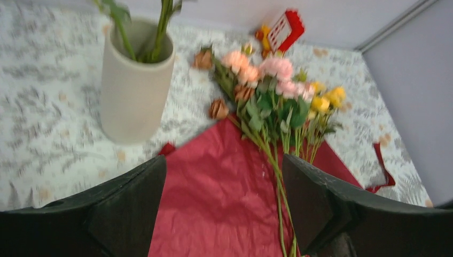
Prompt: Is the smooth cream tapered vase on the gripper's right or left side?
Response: Left

